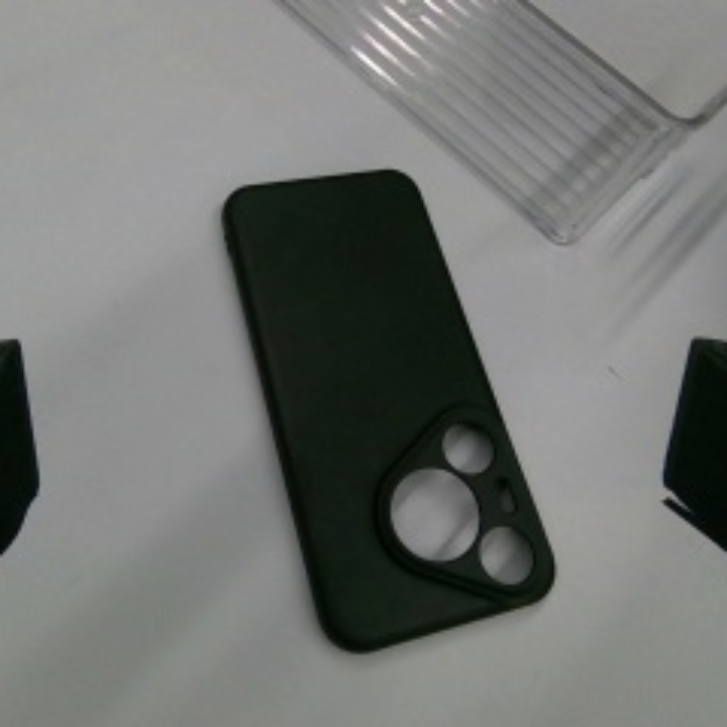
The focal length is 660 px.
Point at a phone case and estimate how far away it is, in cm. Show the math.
Pixel: (374, 377)
Endpoints: (333, 178), (445, 625)
Span in the image = √((445 − 333)² + (625 − 178)²) = 461 px
Real span ≈ 16.1 cm
Distance = focal length × real span ÷ span in the image = 660 × 16.1 ÷ 461 = 23.0 cm
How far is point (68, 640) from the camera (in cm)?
18.9
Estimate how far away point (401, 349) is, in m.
0.23
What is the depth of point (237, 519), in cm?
20.9
